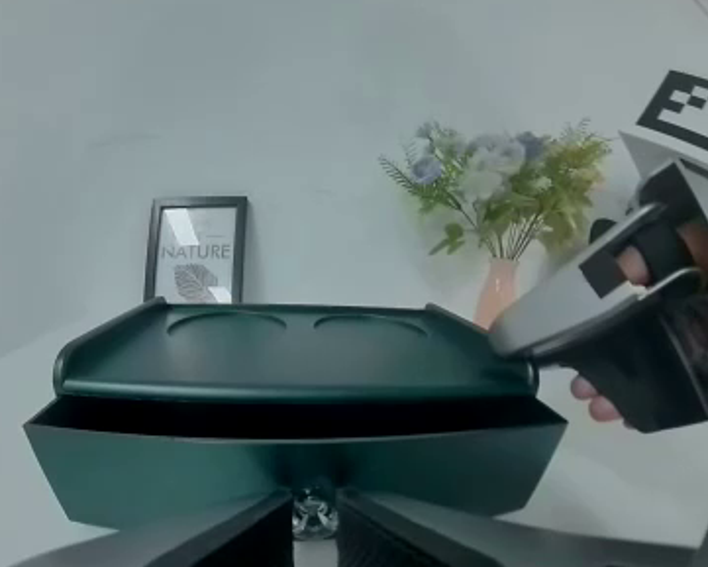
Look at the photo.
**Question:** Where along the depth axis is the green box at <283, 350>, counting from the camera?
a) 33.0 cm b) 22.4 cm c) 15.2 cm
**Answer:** c)

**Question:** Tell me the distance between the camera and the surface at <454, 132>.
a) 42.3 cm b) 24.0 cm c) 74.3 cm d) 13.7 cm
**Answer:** a)

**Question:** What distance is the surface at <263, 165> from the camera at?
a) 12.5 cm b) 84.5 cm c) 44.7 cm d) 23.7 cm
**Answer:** c)

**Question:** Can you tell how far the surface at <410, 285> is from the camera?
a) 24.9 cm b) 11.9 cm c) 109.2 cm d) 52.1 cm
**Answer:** d)

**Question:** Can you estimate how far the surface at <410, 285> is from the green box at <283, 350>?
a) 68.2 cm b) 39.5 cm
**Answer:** b)

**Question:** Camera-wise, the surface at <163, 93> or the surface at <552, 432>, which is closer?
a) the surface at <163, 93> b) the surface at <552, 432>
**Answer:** b)

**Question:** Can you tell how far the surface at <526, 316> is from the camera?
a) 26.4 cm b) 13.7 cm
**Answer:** b)

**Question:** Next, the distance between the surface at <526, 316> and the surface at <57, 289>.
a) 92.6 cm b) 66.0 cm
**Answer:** b)

